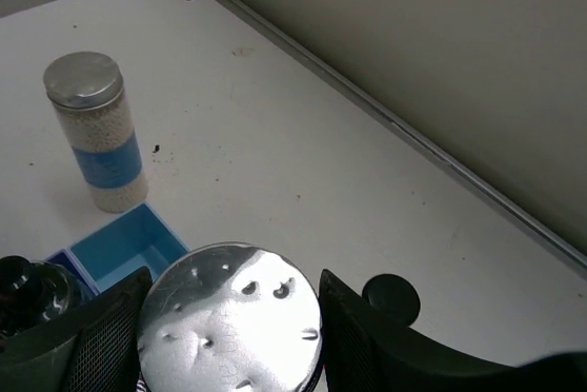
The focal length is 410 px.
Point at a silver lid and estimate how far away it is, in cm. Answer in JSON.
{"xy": [229, 341], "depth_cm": 11.9}
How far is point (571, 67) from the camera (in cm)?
39.4
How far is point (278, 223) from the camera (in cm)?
43.7
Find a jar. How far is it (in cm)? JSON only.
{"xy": [82, 81], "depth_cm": 31.3}
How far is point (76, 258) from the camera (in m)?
0.319
